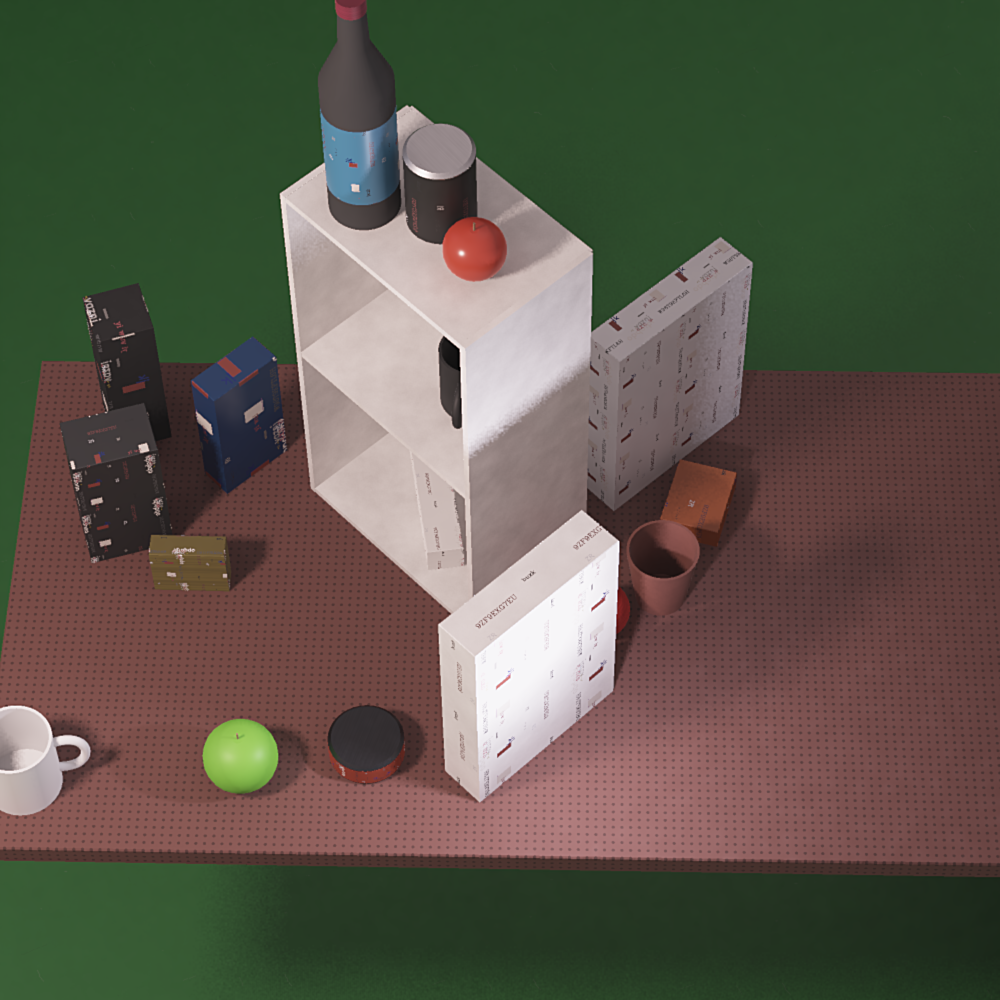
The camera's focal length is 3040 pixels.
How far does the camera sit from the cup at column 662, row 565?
3.50 m
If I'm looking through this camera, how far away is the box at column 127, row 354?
3.49 m
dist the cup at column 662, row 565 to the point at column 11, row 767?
0.77 m
